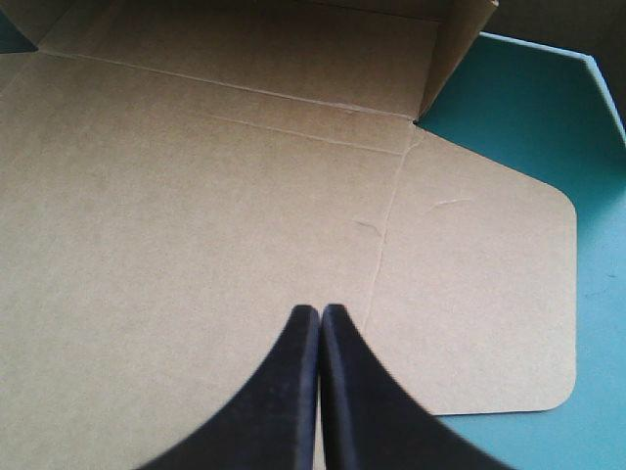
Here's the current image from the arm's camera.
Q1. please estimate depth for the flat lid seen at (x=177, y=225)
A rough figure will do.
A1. 270 mm

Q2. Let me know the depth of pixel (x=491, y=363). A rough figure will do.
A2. 231 mm

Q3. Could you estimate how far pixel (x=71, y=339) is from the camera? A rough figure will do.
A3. 239 mm

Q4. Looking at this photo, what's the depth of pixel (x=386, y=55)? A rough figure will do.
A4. 338 mm

